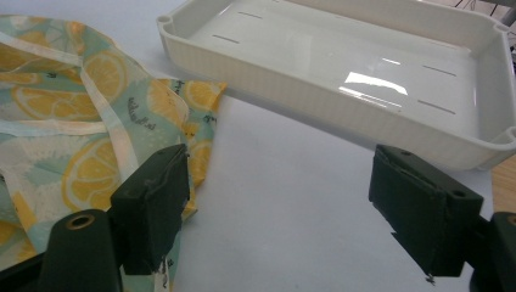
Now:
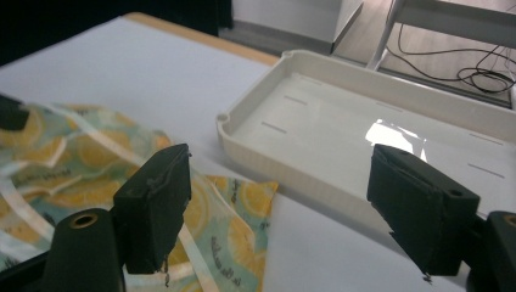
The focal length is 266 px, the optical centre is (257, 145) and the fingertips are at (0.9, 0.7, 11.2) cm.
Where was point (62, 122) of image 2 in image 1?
out of view
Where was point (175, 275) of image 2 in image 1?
[82, 131]
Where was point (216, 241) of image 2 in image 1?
[133, 100]
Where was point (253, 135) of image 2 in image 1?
[203, 44]
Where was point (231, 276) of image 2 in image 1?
[145, 122]
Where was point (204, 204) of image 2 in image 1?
[122, 72]
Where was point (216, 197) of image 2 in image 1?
[135, 64]
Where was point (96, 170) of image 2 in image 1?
[9, 69]
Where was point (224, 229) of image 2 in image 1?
[143, 89]
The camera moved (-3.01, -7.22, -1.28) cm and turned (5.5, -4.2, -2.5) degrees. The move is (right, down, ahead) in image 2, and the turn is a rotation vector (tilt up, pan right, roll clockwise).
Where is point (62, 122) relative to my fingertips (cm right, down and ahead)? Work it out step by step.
Same point in image 1: out of view, so can't triangulate
Estimated depth: about 22.4 cm
Right of the camera: about -16.6 cm
Down from the camera: about -2.0 cm
From the fingertips = (right, down, depth) - fingertips = (-16.6, -2.0, 22.4) - (0.9, 0.7, 11.2) = (-17.5, -2.7, 11.2) cm
Between the fingers? no
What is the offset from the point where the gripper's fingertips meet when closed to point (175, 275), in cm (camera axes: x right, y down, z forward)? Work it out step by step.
Same point in image 1: (82, 131)
Lens distortion: small
Corrected for the turn = (82, 131) rotated by (-5.5, 4.2, 2.5) degrees = (109, 150)
Shift in y = 150 - 275 = -125 px
Pixels from centre = 150 - 145 = 5 px
Depth = (focal length * move down - pixels from centre * move ahead) / shift = (266 * (-7.22) - 5 * (-1.28)) / (-125) = (-1920.52 - (-6.4)) / (-125) = -1914.12 / (-125) = 15.3 cm
Right of the camera = (x - centre x) * depth / focal length = (175 - 257) * 15.3 / 266 = -4.7 cm
Down from the camera = (y - centre y) * depth / focal length = (275 - 145) * 15.3 / 266 = 7.5 cm
From the fingertips = (right, down, depth) - fingertips = (-4.7, 7.5, 15.3) - (0.9, 0.7, 11.2) = (-5.6, 6.8, 4.1) cm
Between the fingers? no
